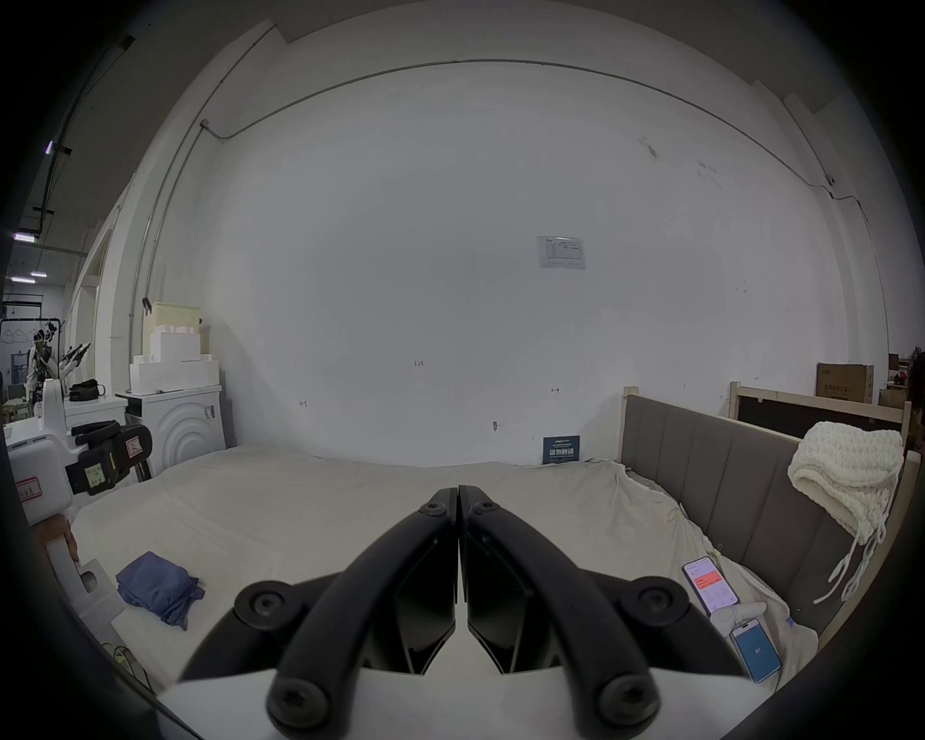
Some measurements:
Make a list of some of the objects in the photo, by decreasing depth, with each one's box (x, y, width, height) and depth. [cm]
1. dark blue card: [542, 436, 38, 28], 118.4 cm
2. white paper sign: [537, 237, 48, 32], 115.0 cm

